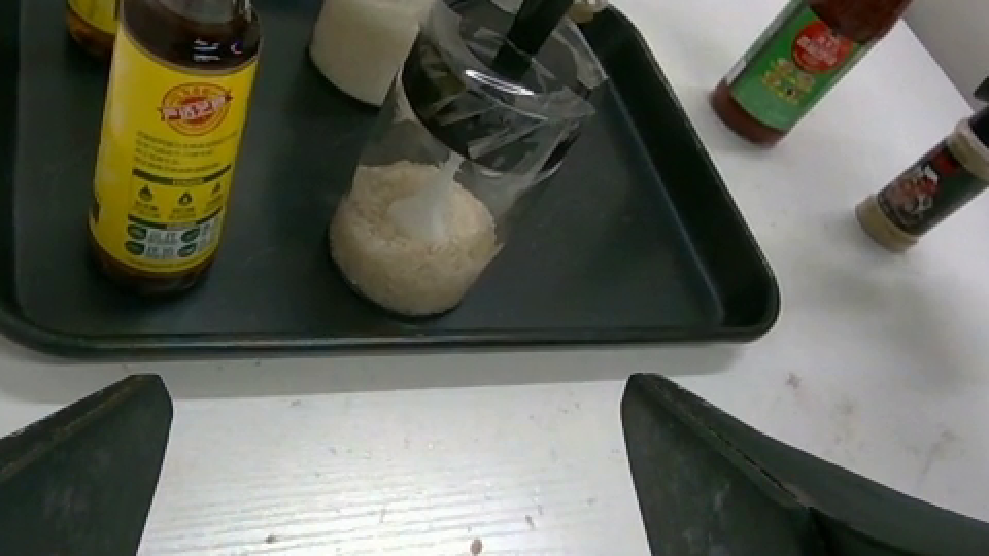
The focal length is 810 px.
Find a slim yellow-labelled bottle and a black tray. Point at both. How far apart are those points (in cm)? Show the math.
Slim yellow-labelled bottle: at (188, 33), depth ≈ 20.3 cm
Black tray: at (635, 252), depth ≈ 39.3 cm
Offset across the image ≈ 17.0 cm
Depth offset = 39.3 − 20.3 = 19.0 cm
Total distance = √(offset across the image² + depth offset²) = √(17.0² + 19.0²) = 25.5 cm
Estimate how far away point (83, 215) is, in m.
0.289
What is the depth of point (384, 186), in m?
0.280
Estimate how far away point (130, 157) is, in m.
0.231
